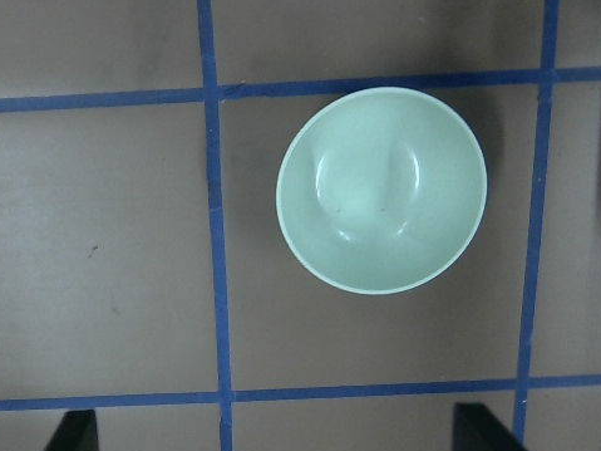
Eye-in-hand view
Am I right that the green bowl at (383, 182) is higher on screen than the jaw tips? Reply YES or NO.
YES
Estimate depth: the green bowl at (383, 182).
~42.1 cm
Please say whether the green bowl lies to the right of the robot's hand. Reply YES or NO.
YES
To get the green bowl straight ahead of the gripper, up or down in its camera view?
up
